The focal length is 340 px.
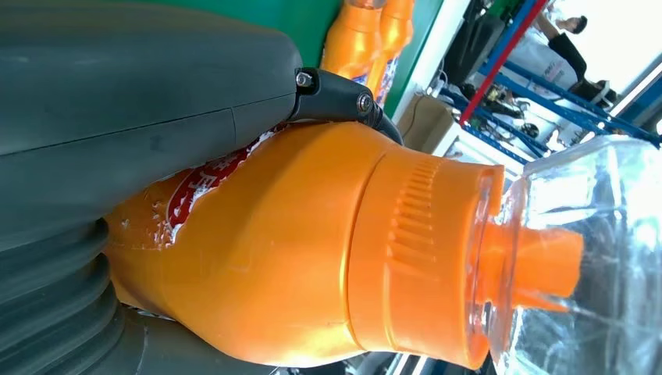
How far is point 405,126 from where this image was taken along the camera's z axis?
1134 mm
